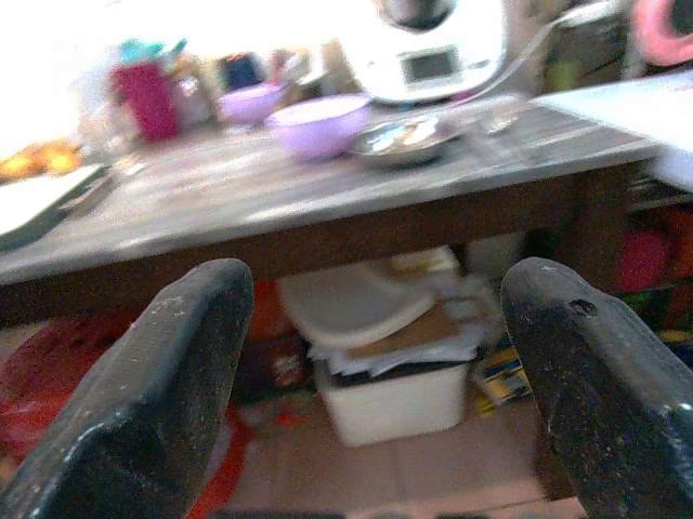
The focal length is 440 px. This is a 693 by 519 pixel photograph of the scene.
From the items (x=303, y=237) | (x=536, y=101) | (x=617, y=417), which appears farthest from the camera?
(x=536, y=101)

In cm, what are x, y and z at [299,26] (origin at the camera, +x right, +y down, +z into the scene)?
(-11.3, -51.1, 95.5)

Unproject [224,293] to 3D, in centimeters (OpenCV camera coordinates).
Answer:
(-2.4, 0.6, 8.2)

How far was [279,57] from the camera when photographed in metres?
0.961

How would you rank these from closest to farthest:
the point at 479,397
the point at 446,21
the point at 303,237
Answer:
the point at 303,237
the point at 446,21
the point at 479,397

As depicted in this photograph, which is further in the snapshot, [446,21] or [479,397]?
[479,397]

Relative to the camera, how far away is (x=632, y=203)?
49.6 cm

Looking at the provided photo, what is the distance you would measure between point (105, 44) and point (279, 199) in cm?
74.2

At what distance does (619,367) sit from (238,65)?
103.9 centimetres

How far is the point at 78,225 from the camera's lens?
550 mm

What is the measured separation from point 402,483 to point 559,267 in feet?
3.132

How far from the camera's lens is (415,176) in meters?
0.485

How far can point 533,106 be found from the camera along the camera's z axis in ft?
2.174

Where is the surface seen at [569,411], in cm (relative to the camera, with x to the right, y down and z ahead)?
(3.6, 2.5, 7.3)

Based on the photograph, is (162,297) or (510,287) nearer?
(162,297)

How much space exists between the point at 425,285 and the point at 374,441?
385 mm

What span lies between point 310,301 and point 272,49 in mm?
565

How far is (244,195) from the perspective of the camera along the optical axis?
54.1cm

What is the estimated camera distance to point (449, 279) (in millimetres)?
971

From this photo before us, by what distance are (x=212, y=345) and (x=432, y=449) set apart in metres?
1.010

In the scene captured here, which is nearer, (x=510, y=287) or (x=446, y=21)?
(x=510, y=287)

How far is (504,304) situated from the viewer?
0.102 m

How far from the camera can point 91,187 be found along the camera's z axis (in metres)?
0.639
